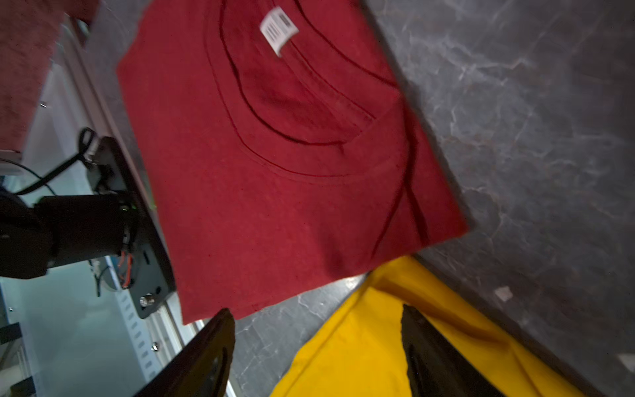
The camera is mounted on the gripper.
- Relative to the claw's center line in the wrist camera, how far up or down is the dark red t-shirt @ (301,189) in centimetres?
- Target offset 2.4 cm up.
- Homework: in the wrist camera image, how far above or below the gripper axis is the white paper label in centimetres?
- About 11.5 cm up.
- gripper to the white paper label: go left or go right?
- Easy: left.
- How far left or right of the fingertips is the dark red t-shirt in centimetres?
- It comes to 1.0 cm left.
